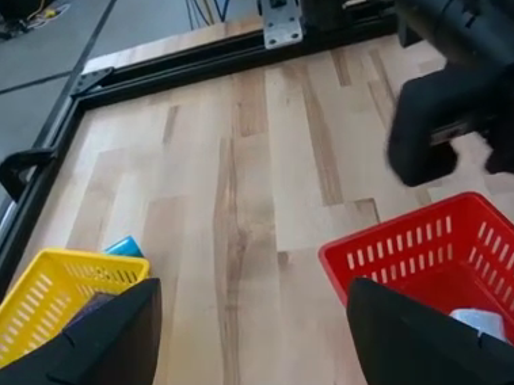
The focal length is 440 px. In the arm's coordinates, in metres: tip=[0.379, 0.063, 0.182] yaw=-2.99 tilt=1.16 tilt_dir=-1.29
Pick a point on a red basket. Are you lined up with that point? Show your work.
Red basket: at (486, 262)
Going straight down, the gripper lands: below the image
Offset right in the image ≈ 0.117 m
Offset up in the image ≈ 0.114 m
Image right, in the arm's axes = (cos(yaw), sin(yaw)) = (cos(-2.99), sin(-2.99)) = (-0.989, -0.151)
Image up, in the arm's axes = (-sin(yaw), cos(yaw)) = (0.151, -0.989)
Move = offset right * image right + offset up * image up = 0.117 * (-0.989, -0.151) + 0.114 * (0.151, -0.989) = (-0.098, -0.130) m
Target = tip + move = (0.379, 0.063) + (-0.098, -0.130) = (0.281, -0.067) m
Length of the move = sqrt((-0.098)^2 + (-0.130)^2) = 0.163 m
Lined up (within 0.02 m)? 0.163 >= 0.02, so no
